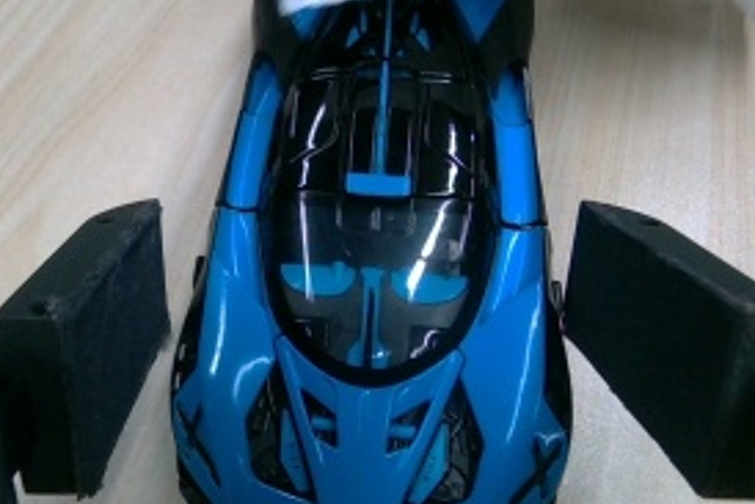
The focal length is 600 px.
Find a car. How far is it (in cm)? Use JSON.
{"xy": [367, 395], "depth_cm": 10.0}
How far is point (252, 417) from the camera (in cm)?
10.0
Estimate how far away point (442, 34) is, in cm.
12.2
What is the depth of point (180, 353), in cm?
9.2
